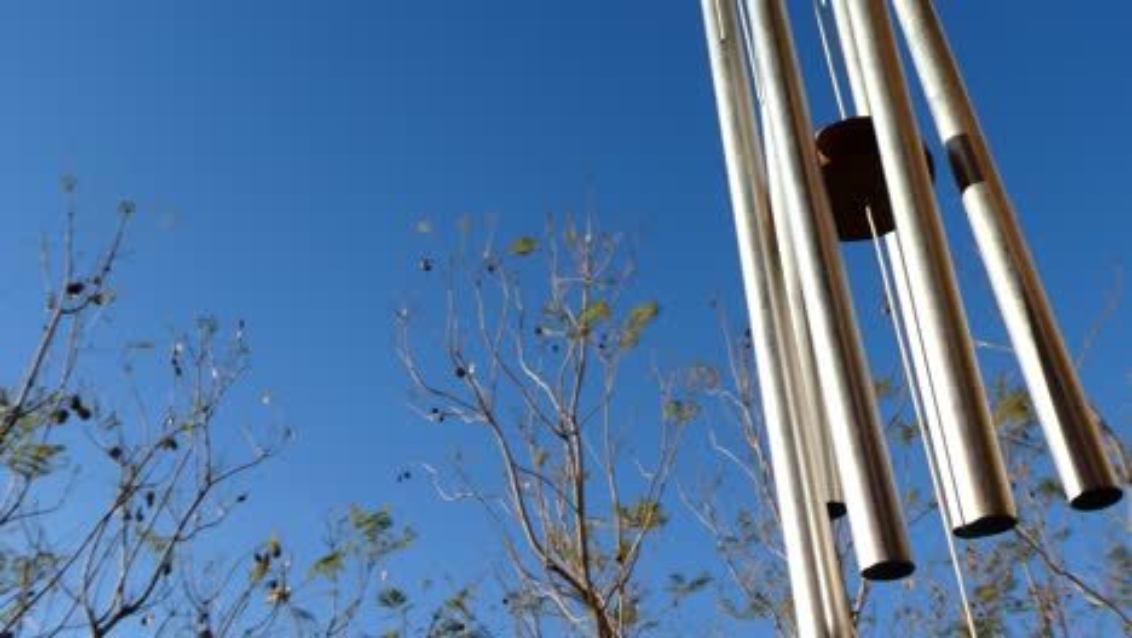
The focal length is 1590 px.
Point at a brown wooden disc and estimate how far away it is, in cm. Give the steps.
Position in the image: (857, 177)
Opposite edges: (845, 119), (869, 238)
Apparent size = sqrt((869 - 845)^2 + (238 - 119)^2) = 121 px
Physical size ≈ 6.5 cm
Depth = focal length * physical size / apparent size = 1590 * 6.5 / 121 = 85.4 cm
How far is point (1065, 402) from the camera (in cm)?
71.1
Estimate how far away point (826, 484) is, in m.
0.810
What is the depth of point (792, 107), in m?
0.865
